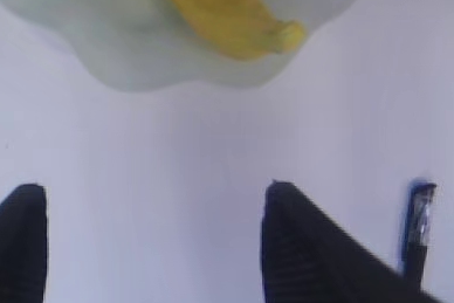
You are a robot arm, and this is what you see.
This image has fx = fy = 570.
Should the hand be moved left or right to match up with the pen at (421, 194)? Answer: right
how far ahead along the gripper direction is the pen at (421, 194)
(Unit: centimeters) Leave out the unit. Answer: 20.9
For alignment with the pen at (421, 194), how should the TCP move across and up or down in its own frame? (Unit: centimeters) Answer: 16.7 right, then 12.7 down
